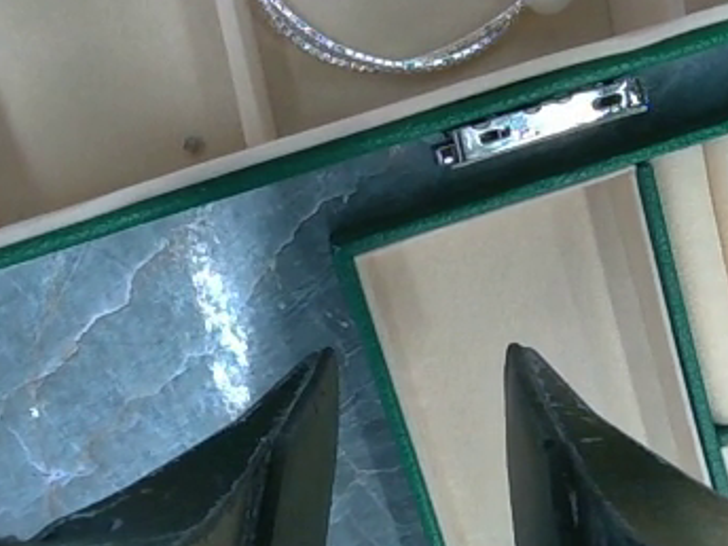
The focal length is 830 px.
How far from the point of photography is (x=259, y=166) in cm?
12.8

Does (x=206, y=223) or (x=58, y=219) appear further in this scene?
(x=206, y=223)

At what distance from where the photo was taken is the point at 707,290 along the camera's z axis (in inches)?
6.95

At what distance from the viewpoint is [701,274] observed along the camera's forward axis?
176mm

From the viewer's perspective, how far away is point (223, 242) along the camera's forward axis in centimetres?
19.1

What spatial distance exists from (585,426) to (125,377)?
0.402 feet

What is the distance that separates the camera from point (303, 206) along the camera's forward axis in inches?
7.50

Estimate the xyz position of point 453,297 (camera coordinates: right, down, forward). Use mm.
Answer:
(21, 6, 190)

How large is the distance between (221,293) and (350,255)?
3.7 centimetres

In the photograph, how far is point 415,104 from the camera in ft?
0.414

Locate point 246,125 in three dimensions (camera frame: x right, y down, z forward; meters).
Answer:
(-0.021, -0.027, 0.152)

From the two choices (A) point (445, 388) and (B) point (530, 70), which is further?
(A) point (445, 388)

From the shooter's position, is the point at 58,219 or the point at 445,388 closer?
the point at 58,219

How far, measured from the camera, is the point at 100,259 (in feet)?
0.626

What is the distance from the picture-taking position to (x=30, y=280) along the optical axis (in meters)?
0.191

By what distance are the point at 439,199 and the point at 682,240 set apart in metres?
0.054

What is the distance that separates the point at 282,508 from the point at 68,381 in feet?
0.383

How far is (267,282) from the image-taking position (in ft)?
0.633

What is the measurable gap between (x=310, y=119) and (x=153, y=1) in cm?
4.1

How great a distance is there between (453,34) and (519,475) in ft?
0.322

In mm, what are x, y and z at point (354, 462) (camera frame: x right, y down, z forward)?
(-2, 45, 200)
